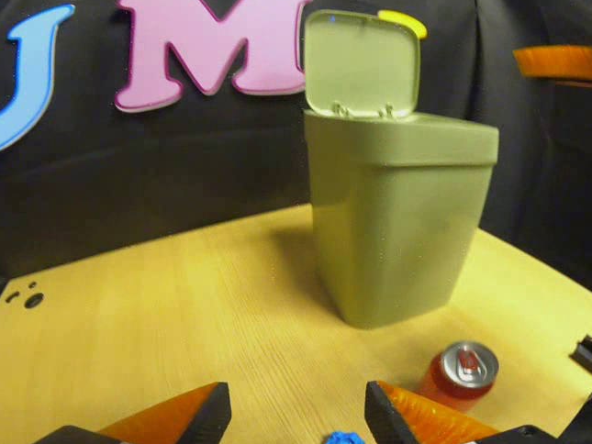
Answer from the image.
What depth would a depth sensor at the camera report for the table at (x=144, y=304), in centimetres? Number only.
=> 41.2
